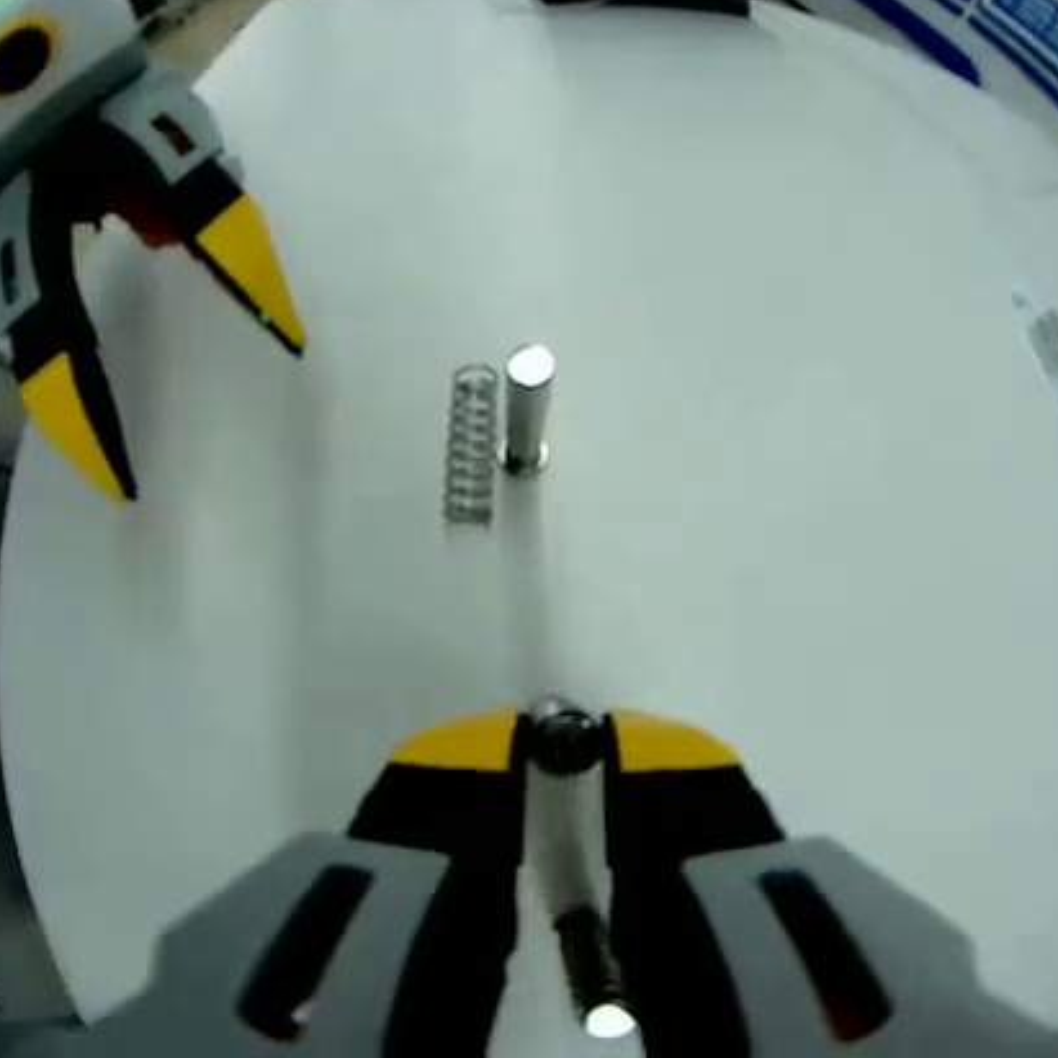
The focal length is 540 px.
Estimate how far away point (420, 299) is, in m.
0.205
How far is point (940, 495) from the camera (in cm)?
19.7
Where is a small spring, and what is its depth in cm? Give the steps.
Pixel: (469, 446)
Endpoints: (467, 523), (475, 367)
Size in pixels = √((475 - 467)² + (523 - 367)²) = 156 px
True size ≈ 5.3 cm
Depth = focal length × true size / size in pixels = 540 × 5.3 / 156 = 18.3 cm
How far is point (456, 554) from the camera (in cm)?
16.7
